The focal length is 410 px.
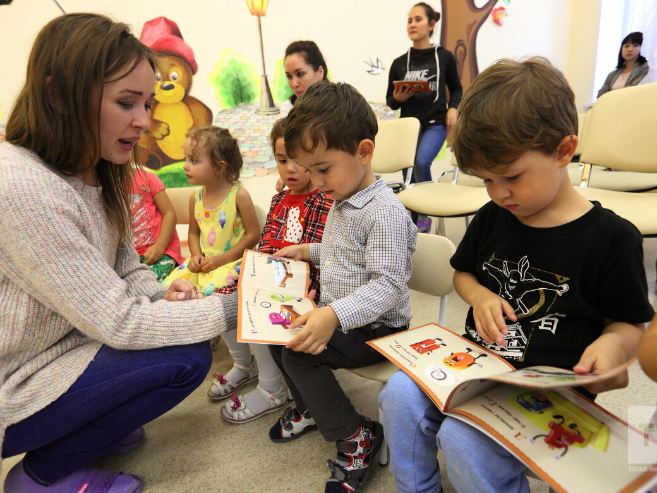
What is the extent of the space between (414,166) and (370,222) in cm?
183

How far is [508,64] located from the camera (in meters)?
0.73

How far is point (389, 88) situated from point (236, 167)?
143 cm

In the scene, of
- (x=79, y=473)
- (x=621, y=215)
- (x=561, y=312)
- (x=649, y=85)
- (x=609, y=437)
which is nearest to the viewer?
(x=609, y=437)

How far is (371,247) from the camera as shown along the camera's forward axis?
951 mm

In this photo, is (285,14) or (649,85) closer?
(649,85)

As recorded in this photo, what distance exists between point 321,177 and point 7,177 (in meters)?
0.63

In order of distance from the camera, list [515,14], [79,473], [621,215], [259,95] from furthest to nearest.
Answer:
[515,14] > [259,95] > [621,215] > [79,473]

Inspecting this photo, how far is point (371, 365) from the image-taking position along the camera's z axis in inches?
39.0

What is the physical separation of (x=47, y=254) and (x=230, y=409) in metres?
0.78

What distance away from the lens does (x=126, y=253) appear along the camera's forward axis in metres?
1.19

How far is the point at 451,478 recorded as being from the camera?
0.70 meters

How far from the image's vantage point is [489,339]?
2.58ft

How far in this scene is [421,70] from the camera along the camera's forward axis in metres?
2.62

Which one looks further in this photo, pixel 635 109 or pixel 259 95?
pixel 259 95

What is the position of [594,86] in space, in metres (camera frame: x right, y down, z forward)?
(2.93, -1.76, 4.42)

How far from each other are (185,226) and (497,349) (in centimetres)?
259

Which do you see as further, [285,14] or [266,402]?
[285,14]

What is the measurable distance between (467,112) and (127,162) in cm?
85

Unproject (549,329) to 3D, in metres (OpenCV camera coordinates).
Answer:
(0.41, 0.16, 0.75)

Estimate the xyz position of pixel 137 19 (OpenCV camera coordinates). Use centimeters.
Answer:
(-117, -139, 258)

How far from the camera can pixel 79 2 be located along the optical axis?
96.5 inches

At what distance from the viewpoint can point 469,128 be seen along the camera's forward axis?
74 centimetres
